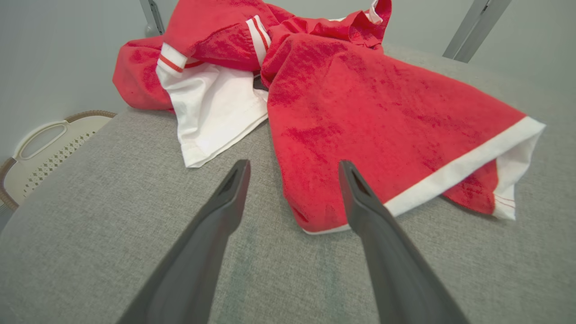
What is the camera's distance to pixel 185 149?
171 mm

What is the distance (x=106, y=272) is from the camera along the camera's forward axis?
135mm

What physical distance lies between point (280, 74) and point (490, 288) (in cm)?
20.7

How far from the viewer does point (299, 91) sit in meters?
0.17

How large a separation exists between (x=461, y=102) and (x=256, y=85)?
18.9 cm

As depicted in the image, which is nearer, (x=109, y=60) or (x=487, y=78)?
(x=487, y=78)

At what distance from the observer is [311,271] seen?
137mm

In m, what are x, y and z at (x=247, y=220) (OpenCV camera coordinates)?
(-0.028, 0.046, 0.154)

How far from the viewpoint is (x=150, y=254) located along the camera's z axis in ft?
0.46

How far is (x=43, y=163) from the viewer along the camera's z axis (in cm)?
49.0

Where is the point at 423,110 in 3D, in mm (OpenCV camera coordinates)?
(94, -31, 149)

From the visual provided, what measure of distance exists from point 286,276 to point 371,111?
0.12 metres

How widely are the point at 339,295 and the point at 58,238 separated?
0.20 metres

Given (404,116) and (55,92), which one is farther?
(55,92)

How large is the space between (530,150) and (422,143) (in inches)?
3.40

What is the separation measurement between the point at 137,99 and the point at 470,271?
30.6 centimetres

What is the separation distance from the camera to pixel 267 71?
0.653 feet

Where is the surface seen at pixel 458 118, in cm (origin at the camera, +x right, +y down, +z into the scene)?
(11.5, -2.5, 14.4)

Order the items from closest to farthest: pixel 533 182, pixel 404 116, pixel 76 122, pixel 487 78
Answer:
pixel 404 116 < pixel 533 182 < pixel 487 78 < pixel 76 122

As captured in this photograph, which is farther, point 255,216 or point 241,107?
point 241,107

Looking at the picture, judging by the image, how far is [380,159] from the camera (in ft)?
0.47

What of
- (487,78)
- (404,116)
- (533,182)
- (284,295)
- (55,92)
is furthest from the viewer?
(55,92)

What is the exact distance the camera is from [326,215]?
0.422 ft
